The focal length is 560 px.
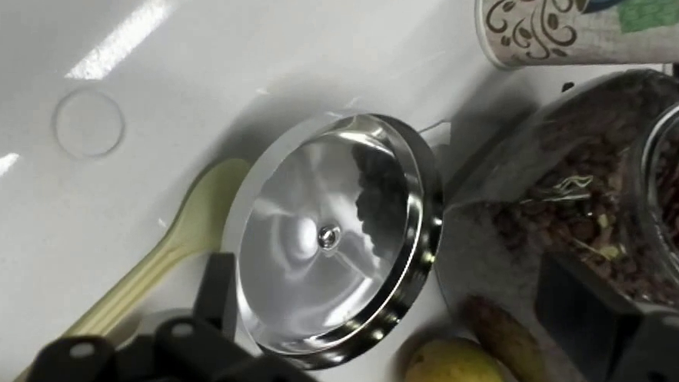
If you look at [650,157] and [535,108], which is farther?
[535,108]

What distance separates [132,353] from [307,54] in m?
0.190

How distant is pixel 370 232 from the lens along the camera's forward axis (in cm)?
29.7

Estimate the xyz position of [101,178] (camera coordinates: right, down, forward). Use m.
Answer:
(-0.097, -0.005, 0.222)

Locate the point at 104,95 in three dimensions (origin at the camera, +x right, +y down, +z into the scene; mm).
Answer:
(-92, -38, 215)

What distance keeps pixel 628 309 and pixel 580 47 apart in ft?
0.712

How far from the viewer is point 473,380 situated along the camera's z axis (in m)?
0.361

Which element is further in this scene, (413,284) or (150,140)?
(413,284)

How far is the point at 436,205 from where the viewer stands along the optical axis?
0.306 m

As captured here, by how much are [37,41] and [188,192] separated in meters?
0.087

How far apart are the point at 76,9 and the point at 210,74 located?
0.196 ft

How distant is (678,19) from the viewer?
0.897 feet

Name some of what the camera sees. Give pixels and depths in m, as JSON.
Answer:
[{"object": "lid", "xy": [318, 233], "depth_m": 0.283}, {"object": "wooden spoon", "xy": [205, 210], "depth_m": 0.254}]

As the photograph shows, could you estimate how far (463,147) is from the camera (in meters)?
0.365

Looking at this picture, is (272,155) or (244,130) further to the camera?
(244,130)

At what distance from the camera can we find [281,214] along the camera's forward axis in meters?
0.265

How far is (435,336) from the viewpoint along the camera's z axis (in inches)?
16.06

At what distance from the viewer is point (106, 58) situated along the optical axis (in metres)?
0.212
